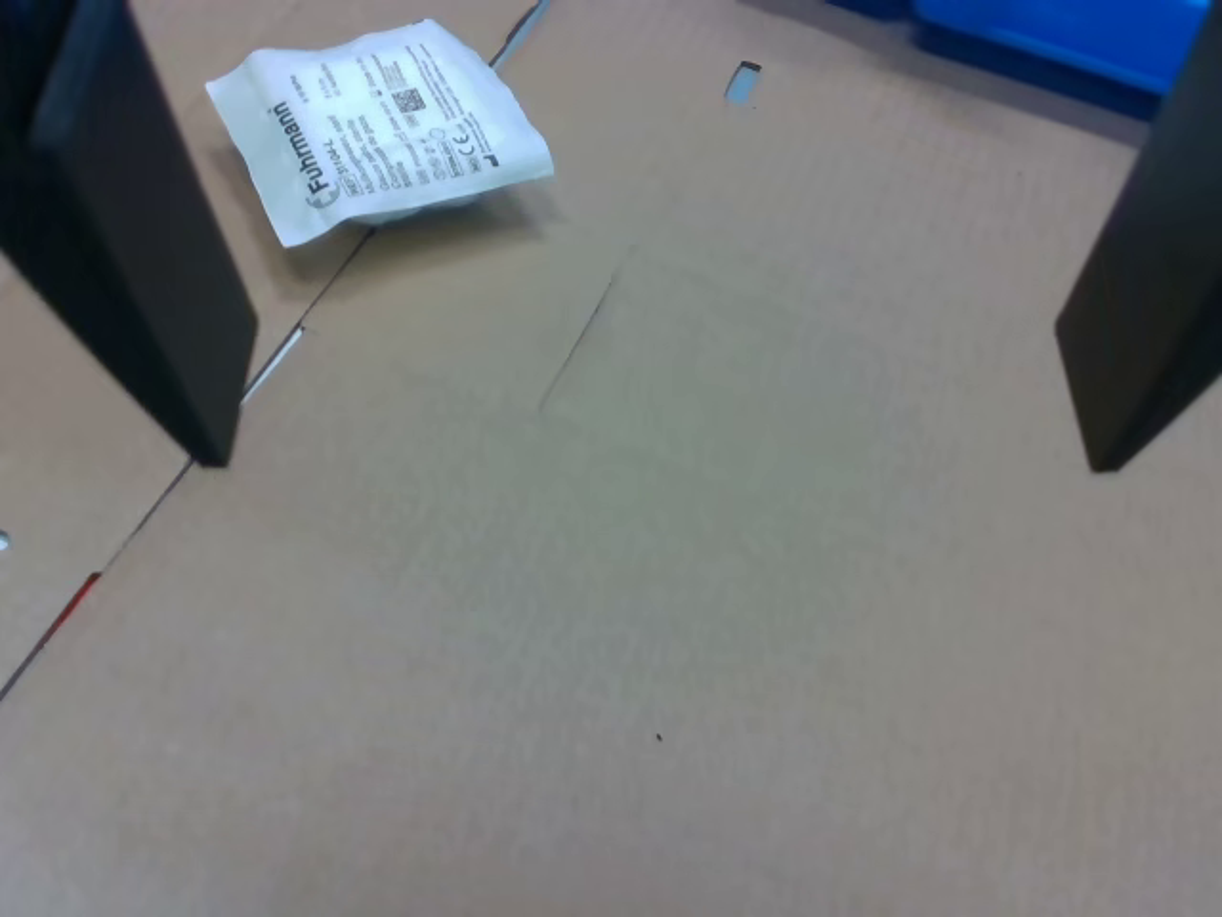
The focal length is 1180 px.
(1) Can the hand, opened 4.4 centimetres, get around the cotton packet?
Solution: No
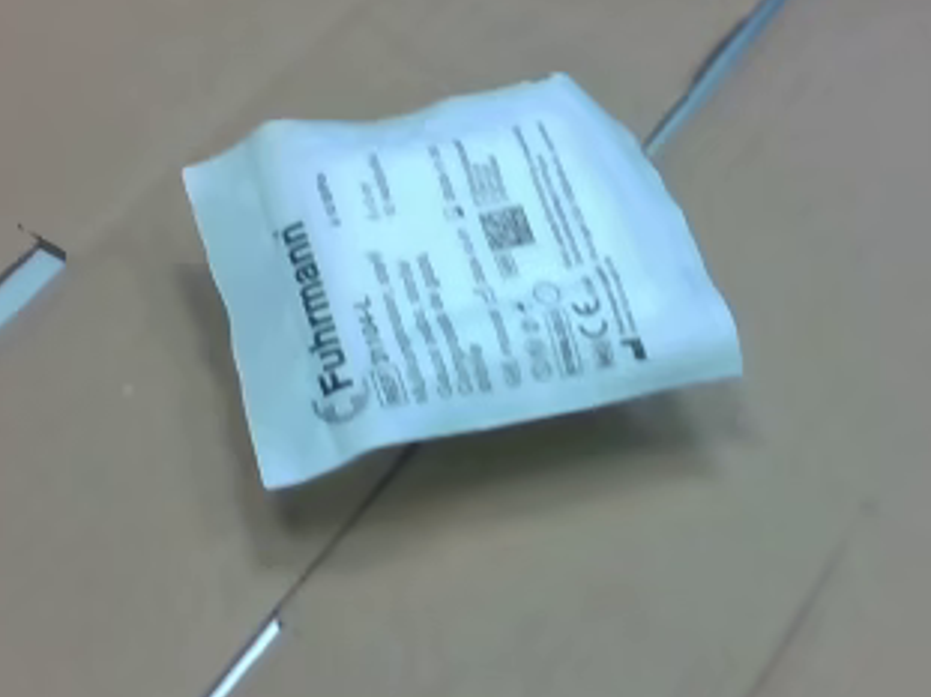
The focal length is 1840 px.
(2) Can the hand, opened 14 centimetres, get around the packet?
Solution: Yes
